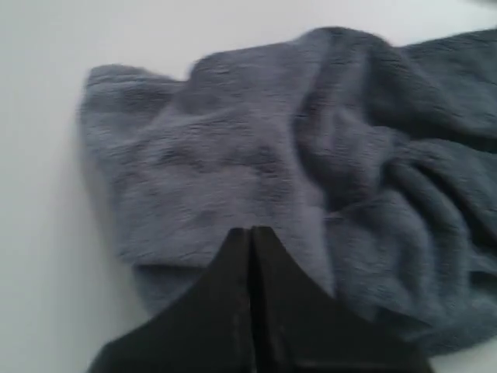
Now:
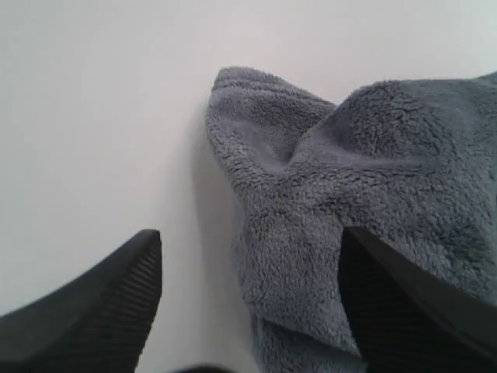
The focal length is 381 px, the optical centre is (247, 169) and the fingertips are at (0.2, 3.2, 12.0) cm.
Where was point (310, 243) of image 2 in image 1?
[156, 192]
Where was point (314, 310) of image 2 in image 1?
[166, 242]
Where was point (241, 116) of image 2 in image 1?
[110, 108]
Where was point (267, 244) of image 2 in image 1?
[123, 203]
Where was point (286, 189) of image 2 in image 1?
[134, 154]
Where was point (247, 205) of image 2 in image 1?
[107, 177]
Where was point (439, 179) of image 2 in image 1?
[242, 118]
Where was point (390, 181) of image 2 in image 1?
[208, 128]
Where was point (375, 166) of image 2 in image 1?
[201, 120]
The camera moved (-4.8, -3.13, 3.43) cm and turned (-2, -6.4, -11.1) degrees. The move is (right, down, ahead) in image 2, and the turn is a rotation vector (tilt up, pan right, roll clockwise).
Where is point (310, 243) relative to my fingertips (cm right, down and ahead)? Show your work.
In image 1: (156, 192)
Lens distortion: small
Without the rotation = (156, 192) rotated by (2, 6.4, 11.1) degrees = (198, 165)
Parallax in x = 198 - 310 = -112 px
Pixels from centre = 198 - 247 = -49 px
Depth = (focal length * move right - pixels from centre * move ahead) / parallax = (381 * (-4.8) - (-49) * 3.43) / (-112) = (-1828.8 - (-168.07)) / (-112) = -1660.73 / (-112) = 14.8 cm
Right of the camera = (x - centre x) * depth / focal length = (310 - 247) * 14.8 / 381 = 2.4 cm
Down from the camera = (y - centre y) * depth / focal length = (243 - 169) * 14.8 / 381 = 2.9 cm
From the fingertips = (right, down, depth) - fingertips = (2.4, 2.9, 14.8) - (0.2, 3.2, 12.0) = (2.2, -0.3, 2.8) cm
Is that point where the fingertips would close? no
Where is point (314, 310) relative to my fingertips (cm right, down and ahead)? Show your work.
In image 1: (166, 242)
Lens distortion: small
Without the rotation = (166, 242) rotated by (2, 6.4, 11.1) degrees = (199, 215)
Parallax in x = 199 - 314 = -115 px
Pixels from centre = 199 - 247 = -48 px
Depth = (focal length * move right - pixels from centre * move ahead) / parallax = (381 * (-4.8) - (-48) * 3.43) / (-115) = (-1828.8 - (-164.64)) / (-115) = -1664.16 / (-115) = 14.5 cm
Right of the camera = (x - centre x) * depth / focal length = (314 - 247) * 14.5 / 381 = 2.5 cm
Down from the camera = (y - centre y) * depth / focal length = (310 - 169) * 14.5 / 381 = 5.4 cm
From the fingertips = (right, down, depth) - fingertips = (2.5, 5.4, 14.5) - (0.2, 3.2, 12.0) = (2.3, 2.2, 2.5) cm
Is that point where the fingertips would close? no
